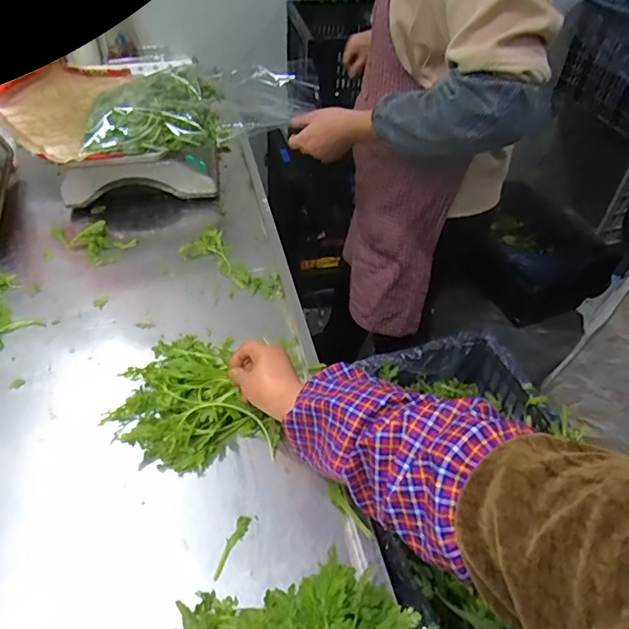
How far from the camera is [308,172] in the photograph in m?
1.634

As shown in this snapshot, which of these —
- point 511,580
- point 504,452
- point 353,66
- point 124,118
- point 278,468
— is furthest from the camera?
point 353,66

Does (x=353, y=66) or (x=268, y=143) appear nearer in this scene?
(x=353, y=66)

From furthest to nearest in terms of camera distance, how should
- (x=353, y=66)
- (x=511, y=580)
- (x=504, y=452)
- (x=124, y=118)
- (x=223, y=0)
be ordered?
(x=223, y=0)
(x=353, y=66)
(x=124, y=118)
(x=504, y=452)
(x=511, y=580)

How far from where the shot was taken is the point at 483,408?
1.268ft

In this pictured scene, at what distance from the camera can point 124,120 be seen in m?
0.884

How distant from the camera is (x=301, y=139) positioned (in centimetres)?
86.9

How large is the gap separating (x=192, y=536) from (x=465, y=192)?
751 millimetres

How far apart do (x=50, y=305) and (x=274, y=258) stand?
0.372 metres

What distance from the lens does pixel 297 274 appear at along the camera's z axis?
1924 millimetres

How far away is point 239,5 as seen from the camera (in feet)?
5.953

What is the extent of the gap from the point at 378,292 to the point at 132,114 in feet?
1.901

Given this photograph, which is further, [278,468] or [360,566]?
[278,468]

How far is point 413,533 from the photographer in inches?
15.16

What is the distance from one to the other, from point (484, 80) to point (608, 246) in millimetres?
2005

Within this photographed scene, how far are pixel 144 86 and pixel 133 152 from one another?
6.50 inches

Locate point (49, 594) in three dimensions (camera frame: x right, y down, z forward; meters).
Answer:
(-0.266, 0.281, 0.502)

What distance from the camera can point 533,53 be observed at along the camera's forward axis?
0.617m

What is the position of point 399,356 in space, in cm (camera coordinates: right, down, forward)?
(15.2, 7.5, 89.3)

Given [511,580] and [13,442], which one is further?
[13,442]

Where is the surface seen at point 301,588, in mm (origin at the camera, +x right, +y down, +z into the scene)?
(-12, 243, 443)

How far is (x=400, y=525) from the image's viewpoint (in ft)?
1.284

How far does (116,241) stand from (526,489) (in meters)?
0.827
